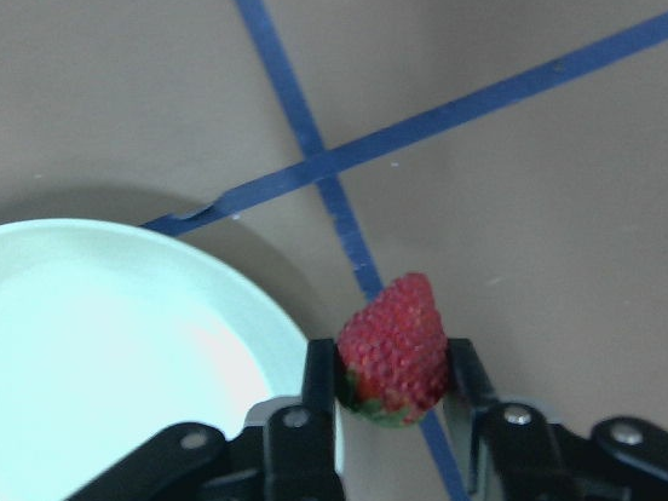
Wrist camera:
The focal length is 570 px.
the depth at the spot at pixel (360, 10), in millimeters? About 207 mm
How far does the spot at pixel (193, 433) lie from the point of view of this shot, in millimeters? About 108 mm
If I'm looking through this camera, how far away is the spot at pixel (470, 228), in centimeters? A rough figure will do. About 24 cm
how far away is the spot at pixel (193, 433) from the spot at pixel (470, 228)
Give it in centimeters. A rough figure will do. About 16 cm
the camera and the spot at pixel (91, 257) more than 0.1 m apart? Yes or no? Yes
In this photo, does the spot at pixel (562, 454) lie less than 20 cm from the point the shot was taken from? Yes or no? Yes
